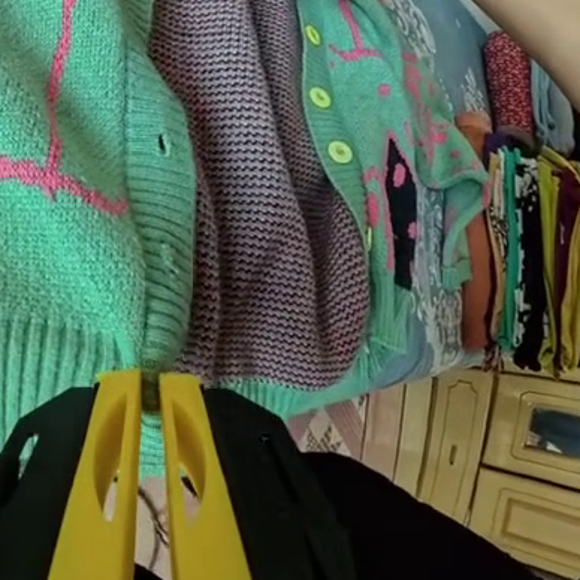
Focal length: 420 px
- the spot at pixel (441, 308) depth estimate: 736mm
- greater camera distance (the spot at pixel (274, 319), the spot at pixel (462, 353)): the spot at pixel (462, 353)
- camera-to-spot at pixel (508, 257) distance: 797mm
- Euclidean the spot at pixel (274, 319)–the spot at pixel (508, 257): 653mm
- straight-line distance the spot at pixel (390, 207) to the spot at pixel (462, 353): 534mm
